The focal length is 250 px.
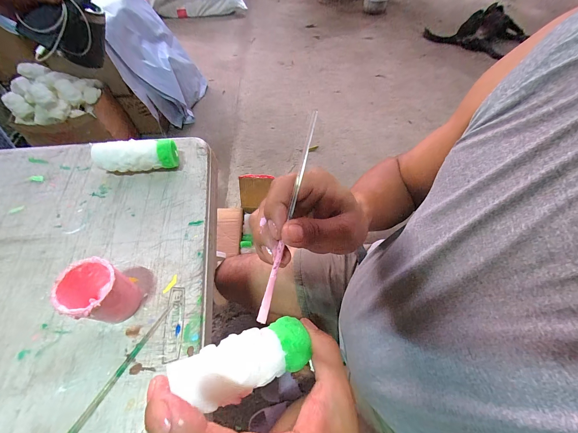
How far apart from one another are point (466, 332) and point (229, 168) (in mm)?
1329

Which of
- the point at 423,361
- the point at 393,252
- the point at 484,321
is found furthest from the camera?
the point at 393,252

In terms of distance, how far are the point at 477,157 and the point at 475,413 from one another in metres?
0.210

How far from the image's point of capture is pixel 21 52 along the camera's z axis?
3.626 feet

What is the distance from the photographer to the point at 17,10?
20.68 inches

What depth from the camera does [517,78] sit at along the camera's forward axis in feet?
0.706

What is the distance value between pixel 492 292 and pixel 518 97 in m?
0.163

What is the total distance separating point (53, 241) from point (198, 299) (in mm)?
204

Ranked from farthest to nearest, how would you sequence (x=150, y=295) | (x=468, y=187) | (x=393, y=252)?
1. (x=393, y=252)
2. (x=150, y=295)
3. (x=468, y=187)

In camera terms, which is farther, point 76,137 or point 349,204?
point 76,137

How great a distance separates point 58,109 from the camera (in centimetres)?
110.4

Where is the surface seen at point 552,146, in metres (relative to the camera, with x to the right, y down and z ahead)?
(0.184, -0.049, 0.177)

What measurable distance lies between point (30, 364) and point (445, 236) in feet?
1.376

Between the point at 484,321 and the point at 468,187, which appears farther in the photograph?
the point at 468,187

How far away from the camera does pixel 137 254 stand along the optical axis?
313 millimetres

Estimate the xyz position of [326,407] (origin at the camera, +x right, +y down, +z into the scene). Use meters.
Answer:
(0.026, 0.131, 0.173)

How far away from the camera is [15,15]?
1.738 ft

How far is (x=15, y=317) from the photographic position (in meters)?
0.270

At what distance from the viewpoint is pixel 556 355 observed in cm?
15.7

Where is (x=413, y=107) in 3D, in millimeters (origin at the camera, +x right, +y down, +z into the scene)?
(879, -767, 1787)

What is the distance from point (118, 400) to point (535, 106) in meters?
0.437

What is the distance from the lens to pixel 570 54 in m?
0.186
